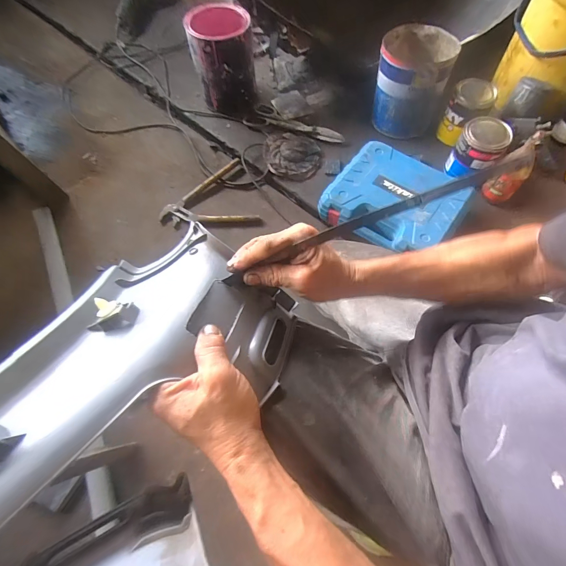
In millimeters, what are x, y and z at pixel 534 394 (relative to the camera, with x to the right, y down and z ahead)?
(173, 77, 219)

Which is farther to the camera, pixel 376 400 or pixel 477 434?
pixel 376 400

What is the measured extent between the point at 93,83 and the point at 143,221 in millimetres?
552

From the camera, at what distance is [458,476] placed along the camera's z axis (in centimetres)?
27.4

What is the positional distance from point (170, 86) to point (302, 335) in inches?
38.88

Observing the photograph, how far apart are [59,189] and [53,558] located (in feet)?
2.66

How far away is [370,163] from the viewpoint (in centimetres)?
74.5

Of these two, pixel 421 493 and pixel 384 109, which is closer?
pixel 421 493

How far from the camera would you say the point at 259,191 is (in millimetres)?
824

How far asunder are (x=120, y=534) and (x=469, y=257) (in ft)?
1.31

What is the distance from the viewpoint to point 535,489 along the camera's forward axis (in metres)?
0.19

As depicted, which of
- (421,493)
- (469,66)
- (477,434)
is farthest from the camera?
(469,66)

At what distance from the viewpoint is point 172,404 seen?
0.26 metres

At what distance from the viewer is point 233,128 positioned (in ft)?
2.96

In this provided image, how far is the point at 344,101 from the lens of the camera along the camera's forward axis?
939 millimetres

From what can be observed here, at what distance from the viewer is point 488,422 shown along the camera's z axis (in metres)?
0.24

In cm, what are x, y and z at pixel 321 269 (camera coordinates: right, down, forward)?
(3.7, -1.4, 31.3)

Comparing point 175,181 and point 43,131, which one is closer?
point 175,181

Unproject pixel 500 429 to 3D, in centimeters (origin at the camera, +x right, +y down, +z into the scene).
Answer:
(15.6, 10.4, 22.9)

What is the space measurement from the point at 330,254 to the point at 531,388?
0.19 meters

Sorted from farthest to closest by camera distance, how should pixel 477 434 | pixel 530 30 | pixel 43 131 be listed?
pixel 43 131
pixel 530 30
pixel 477 434

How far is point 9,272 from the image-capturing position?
2.734ft

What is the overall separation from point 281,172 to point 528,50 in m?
0.66
